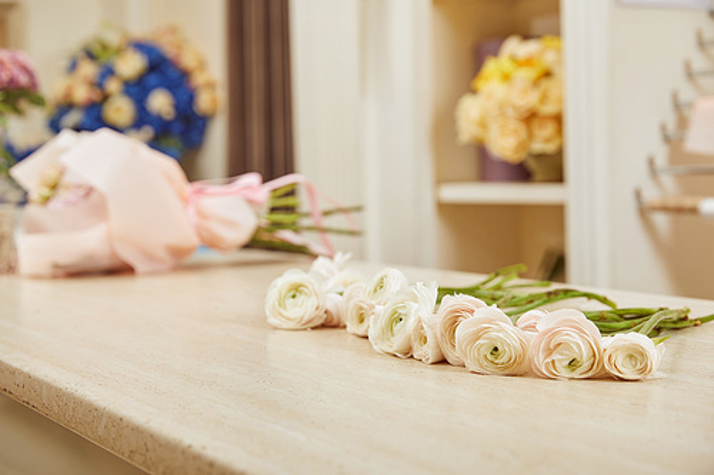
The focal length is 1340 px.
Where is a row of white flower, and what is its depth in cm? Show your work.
Location: (454, 325)
Edge pixels: (269, 291), (657, 365)
Size in the image = sqrt((657 - 269)^2 + (365 - 291)^2) = 395 px
Physical size ≈ 34.5 cm
Depth = focal length * physical size / size in the image = 1340 * 34.5 / 395 = 117.0 cm
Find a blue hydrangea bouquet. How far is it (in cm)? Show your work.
Location: (139, 90)
Edge pixels: (57, 83), (216, 97)
Size in the image = sqrt((216 - 57)^2 + (97 - 83)^2) = 160 px
Physical size ≈ 35.6 cm
Depth = focal length * physical size / size in the image = 1340 * 35.6 / 160 = 298.1 cm
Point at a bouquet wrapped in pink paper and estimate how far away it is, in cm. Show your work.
Location: (144, 208)
Edge pixels: (27, 206), (353, 228)
Size in the image = sqrt((353 - 27)^2 + (228 - 206)^2) = 327 px
Physical size ≈ 41.2 cm
Depth = focal length * physical size / size in the image = 1340 * 41.2 / 327 = 168.8 cm
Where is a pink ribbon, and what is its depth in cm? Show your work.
Location: (263, 196)
Edge pixels: (190, 183), (354, 223)
Size in the image = sqrt((354 - 190)^2 + (223 - 183)^2) = 169 px
Physical size ≈ 21.8 cm
Depth = focal length * physical size / size in the image = 1340 * 21.8 / 169 = 172.9 cm
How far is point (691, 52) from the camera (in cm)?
210.4
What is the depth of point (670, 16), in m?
2.095
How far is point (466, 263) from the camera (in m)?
2.389
